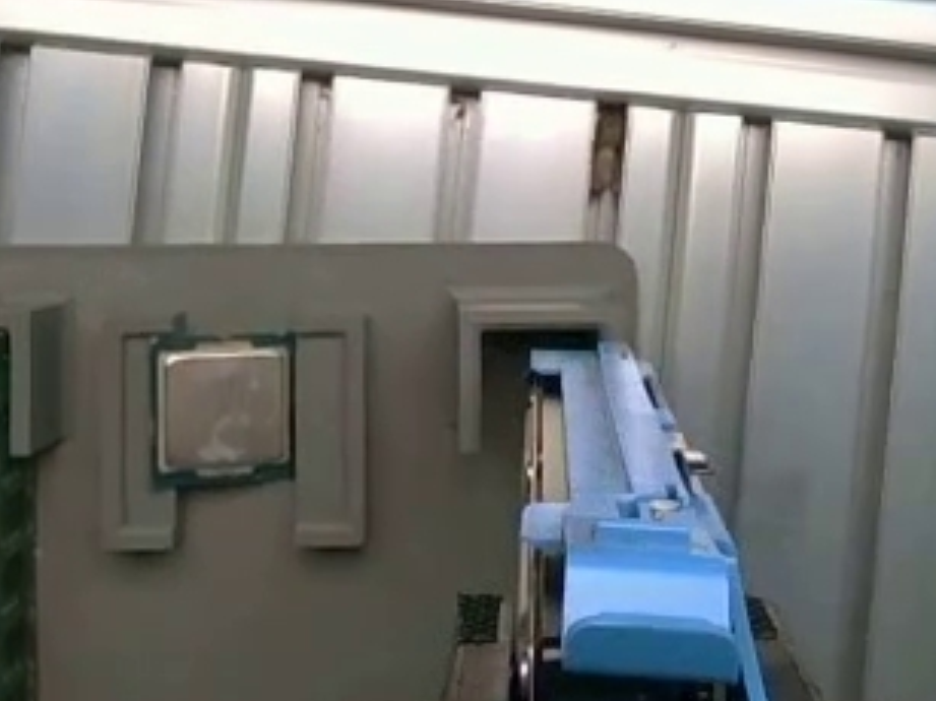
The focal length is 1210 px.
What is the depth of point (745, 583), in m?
0.33
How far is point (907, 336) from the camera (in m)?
0.33
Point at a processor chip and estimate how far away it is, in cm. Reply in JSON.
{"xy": [221, 391], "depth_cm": 30.4}
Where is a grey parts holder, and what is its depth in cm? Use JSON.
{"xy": [199, 604], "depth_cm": 31.0}
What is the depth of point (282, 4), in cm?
32.5
